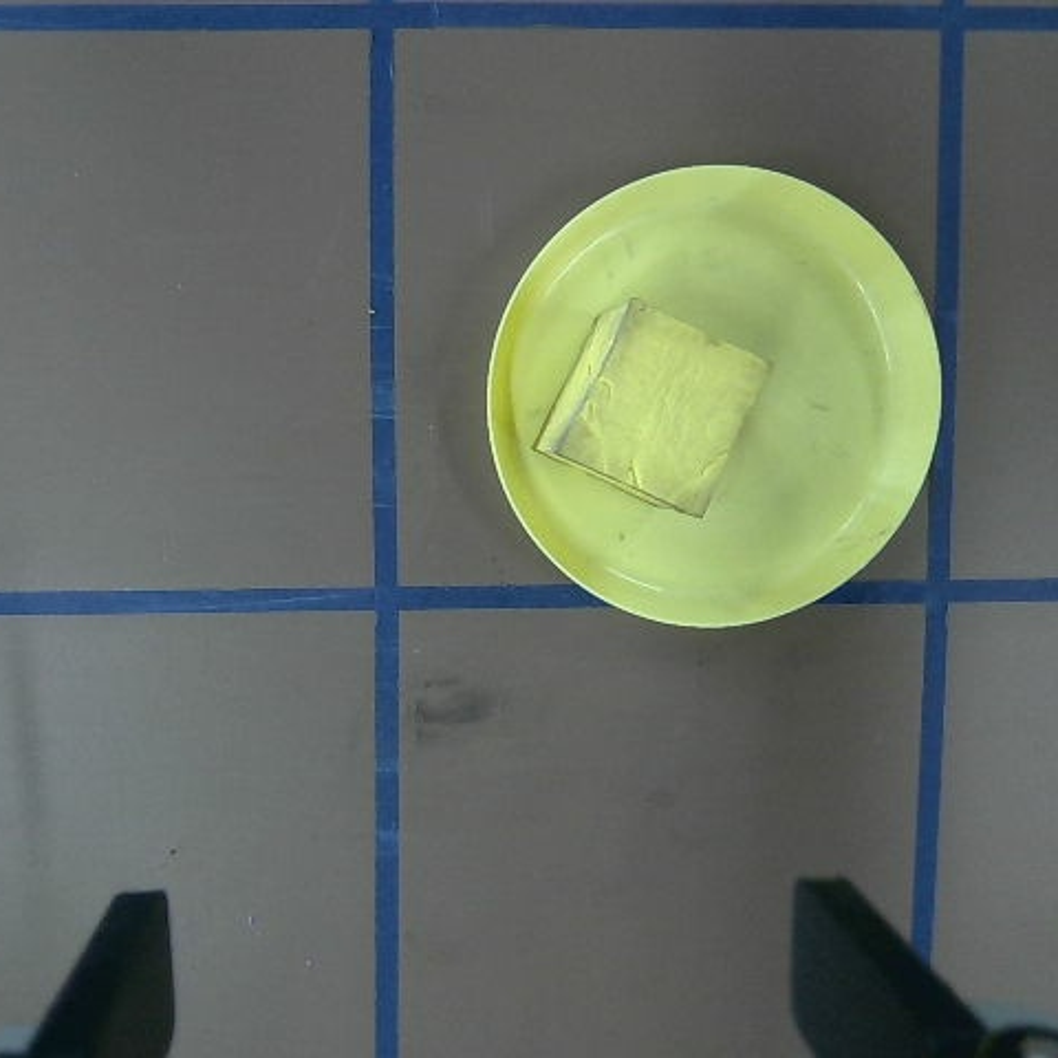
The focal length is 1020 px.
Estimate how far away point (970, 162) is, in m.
0.423
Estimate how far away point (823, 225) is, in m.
0.411
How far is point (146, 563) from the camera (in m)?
0.429
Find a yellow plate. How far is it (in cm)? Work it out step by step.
Location: (752, 254)
Edge pixels: (714, 166), (714, 624)
Size in pixels = 624 − 166 = 458 px
Actual size ≈ 18.5 cm
Distance from the camera = focal length × actual size ÷ size in pixels = 1020 × 18.5 ÷ 458 = 41.2 cm
